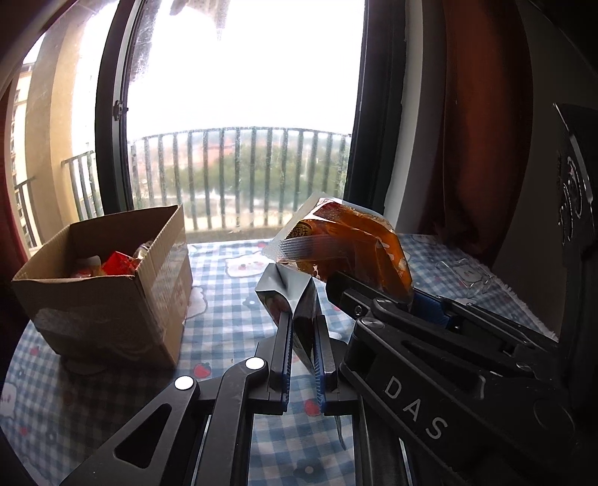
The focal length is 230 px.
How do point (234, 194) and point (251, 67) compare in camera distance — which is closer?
point (251, 67)

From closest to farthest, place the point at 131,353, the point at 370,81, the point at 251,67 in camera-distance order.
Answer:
the point at 131,353
the point at 251,67
the point at 370,81

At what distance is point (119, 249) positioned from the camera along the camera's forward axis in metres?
0.303

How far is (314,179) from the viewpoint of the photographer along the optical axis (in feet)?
2.362

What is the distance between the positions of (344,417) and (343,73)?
0.831 meters

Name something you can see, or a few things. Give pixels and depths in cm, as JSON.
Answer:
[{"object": "green foil packet", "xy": [299, 299], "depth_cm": 11.9}, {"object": "cardboard box", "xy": [112, 284], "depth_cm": 15.4}]

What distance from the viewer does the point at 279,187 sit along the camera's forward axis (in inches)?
27.82

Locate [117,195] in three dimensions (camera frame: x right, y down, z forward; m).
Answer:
(-0.536, -0.189, 0.488)

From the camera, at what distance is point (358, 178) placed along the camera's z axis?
69.9cm

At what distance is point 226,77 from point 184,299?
599mm

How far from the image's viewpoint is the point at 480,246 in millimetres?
537

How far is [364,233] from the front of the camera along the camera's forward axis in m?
0.125

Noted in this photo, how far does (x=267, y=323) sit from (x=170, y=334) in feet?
0.466

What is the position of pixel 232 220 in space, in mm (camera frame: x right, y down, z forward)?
(-229, -134, 726)

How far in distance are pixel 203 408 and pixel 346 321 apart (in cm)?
30.6

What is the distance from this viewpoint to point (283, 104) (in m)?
0.564

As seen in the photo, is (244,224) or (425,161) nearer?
(425,161)

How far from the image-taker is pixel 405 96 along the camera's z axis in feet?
1.698
